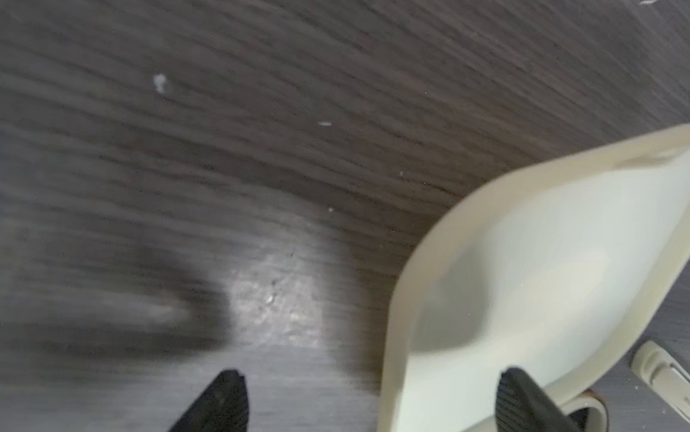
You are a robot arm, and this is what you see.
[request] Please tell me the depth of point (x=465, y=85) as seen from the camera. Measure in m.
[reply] Maybe 0.107m.
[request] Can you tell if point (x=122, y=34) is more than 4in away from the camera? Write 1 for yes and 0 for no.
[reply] 0
